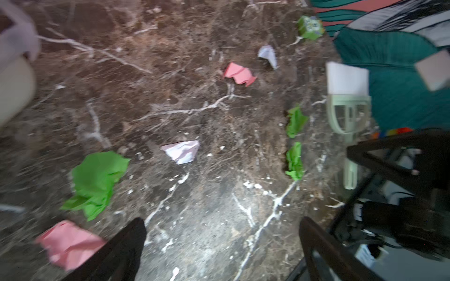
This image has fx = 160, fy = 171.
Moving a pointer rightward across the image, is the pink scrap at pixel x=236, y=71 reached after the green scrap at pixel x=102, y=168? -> Yes
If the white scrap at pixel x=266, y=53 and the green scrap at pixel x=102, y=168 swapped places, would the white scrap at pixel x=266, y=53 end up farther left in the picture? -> Yes
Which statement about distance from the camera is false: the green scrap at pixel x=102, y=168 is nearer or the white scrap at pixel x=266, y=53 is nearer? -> The white scrap is nearer
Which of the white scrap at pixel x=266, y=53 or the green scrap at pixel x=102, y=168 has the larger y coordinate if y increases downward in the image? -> The green scrap
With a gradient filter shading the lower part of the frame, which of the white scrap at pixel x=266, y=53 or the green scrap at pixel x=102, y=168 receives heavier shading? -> The green scrap
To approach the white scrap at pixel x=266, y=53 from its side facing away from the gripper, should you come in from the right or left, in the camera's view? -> Right
